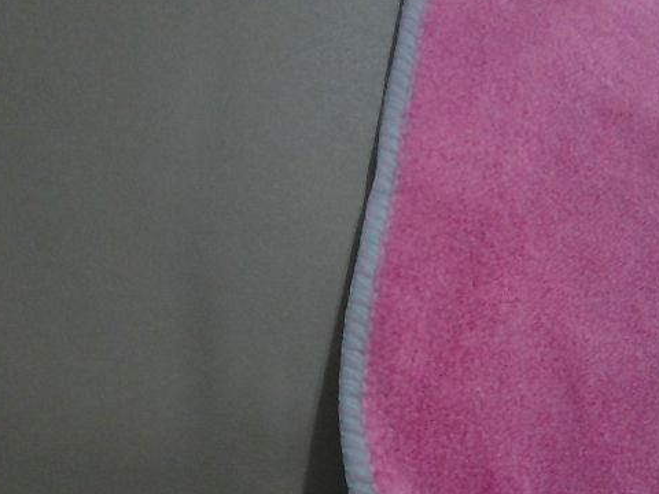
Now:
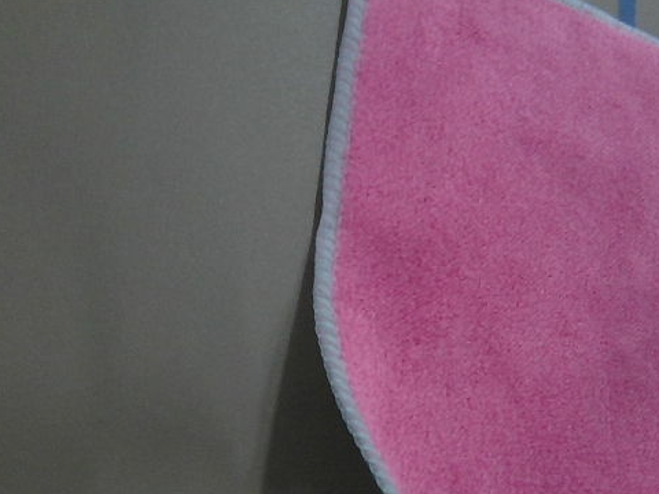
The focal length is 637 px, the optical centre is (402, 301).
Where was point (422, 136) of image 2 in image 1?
[491, 98]
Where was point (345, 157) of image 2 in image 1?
[405, 114]
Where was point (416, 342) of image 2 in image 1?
[470, 327]
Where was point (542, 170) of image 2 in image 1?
[622, 147]
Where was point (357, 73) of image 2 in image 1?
[424, 23]
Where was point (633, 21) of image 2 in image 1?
out of view
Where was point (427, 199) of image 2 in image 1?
[493, 168]
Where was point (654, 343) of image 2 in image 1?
out of view
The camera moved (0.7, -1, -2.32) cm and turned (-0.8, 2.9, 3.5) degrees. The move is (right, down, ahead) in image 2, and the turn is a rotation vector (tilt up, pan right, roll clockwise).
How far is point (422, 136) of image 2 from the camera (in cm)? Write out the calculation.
Match in image 1: (491, 98)
Lens distortion: small
Without the rotation = (491, 98) rotated by (0.8, -2.9, -3.5) degrees = (446, 85)
Shift in y = 85 - 136 = -51 px
Pixels from centre = 85 - 301 = -216 px
Depth = (focal length × move down - pixels from centre × move ahead) / shift = (637 × (-1) - (-216) × (-2.32)) / (-51) = (-637 - 501.12) / (-51) = -1138.12 / (-51) = 22.3 cm
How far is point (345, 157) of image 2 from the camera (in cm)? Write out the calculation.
Match in image 1: (405, 114)
Lens distortion: small
Without the rotation = (405, 114) rotated by (0.8, -2.9, -3.5) degrees = (361, 105)
Shift in y = 105 - 157 = -52 px
Pixels from centre = 105 - 301 = -196 px
Depth = (focal length × move down - pixels from centre × move ahead) / shift = (637 × (-1) - (-196) × (-2.32)) / (-52) = (-637 - 454.72) / (-52) = -1091.72 / (-52) = 21.0 cm
